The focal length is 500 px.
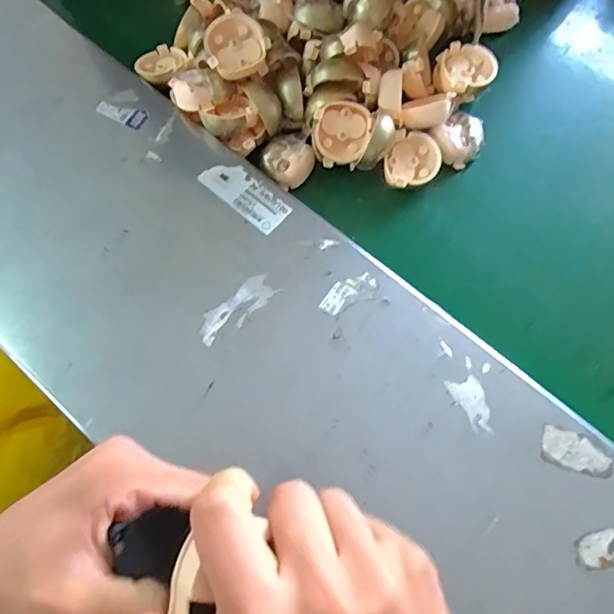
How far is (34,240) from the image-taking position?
0.399 m

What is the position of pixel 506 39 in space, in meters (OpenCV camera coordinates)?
(0.195, -0.263, 0.509)

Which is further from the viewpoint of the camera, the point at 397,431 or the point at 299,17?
the point at 299,17

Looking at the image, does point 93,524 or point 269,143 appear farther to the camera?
point 269,143

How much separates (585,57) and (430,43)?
15.9 centimetres

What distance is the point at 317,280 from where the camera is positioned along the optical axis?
385mm

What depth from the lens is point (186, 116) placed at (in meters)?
0.435

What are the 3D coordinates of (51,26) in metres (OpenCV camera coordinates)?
(-0.239, -0.261, 0.465)

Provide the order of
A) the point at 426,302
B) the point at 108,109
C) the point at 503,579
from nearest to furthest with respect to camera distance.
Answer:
the point at 503,579
the point at 426,302
the point at 108,109

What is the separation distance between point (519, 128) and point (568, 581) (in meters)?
0.379

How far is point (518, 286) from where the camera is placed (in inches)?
16.67

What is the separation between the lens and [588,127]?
0.481 meters

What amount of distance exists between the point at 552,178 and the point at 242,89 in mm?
287

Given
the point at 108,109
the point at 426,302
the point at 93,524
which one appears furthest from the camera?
the point at 108,109

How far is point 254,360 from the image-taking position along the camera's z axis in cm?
36.4

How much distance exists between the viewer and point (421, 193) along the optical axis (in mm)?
453

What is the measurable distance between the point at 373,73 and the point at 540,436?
12.61 inches

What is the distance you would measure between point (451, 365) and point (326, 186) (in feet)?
0.628

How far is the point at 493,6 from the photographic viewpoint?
495mm

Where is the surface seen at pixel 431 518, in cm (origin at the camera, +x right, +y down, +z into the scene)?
(8.3, 14.1, 33.0)

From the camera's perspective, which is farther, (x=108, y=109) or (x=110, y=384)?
(x=108, y=109)

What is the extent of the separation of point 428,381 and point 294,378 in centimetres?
9.7

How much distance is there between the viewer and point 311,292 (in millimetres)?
382
